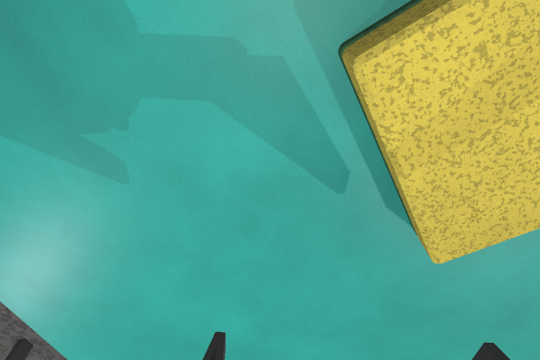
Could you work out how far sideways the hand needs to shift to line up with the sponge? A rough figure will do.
3 cm right.
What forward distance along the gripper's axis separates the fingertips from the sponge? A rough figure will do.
3 cm.
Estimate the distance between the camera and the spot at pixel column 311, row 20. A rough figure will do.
11 cm.
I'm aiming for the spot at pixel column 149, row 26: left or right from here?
Left.
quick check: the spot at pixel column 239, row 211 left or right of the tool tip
Left.
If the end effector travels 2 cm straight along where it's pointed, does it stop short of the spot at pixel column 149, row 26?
Yes.
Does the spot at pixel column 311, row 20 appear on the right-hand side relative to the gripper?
No.
